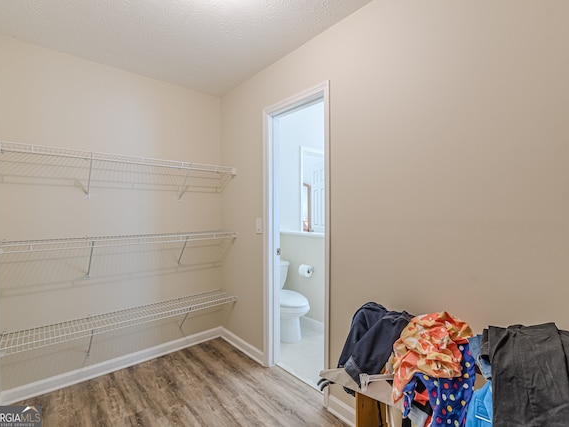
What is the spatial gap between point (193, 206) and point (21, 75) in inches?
56.9

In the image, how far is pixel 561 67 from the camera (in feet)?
3.23

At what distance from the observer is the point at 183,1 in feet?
5.23

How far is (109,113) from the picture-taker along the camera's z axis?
2332mm

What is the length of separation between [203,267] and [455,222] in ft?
7.38

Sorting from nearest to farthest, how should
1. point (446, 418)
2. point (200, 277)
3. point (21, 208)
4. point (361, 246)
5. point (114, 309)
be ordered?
point (446, 418), point (361, 246), point (21, 208), point (114, 309), point (200, 277)

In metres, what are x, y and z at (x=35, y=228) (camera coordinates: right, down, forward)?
(-1.69, 0.10, 2.06)

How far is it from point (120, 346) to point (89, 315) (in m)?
0.37

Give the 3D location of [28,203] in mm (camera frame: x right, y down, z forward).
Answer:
(-1714, -67, 2033)

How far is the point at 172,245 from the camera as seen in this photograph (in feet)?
8.70

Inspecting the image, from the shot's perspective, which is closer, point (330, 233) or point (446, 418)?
point (446, 418)

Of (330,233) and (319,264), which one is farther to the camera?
(319,264)

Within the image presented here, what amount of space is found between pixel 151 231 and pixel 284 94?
5.19ft

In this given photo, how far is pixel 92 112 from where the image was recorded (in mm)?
2260

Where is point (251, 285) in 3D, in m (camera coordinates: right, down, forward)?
(-0.28, 0.63, 2.53)

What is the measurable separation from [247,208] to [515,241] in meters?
1.91

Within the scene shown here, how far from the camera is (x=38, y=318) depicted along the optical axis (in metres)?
2.08

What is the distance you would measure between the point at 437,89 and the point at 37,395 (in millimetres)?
3092

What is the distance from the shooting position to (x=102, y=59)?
2.23m

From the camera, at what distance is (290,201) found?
137 inches

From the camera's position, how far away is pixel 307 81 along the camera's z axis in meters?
1.96

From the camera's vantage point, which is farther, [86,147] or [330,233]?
[86,147]

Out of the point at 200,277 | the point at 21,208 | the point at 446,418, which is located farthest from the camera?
the point at 200,277
